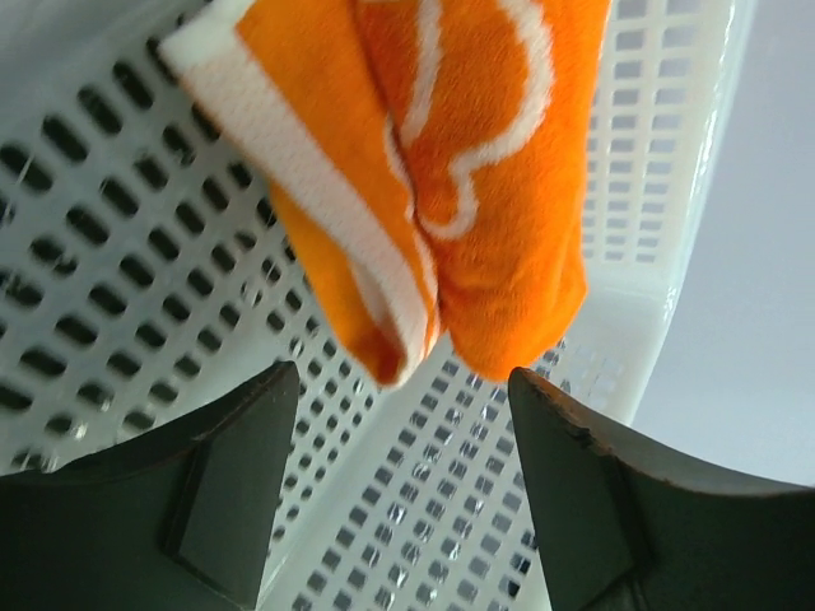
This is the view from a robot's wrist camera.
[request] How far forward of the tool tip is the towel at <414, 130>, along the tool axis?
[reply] 4.3 centimeters
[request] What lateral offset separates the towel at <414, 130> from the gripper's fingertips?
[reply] right by 0.3 centimeters
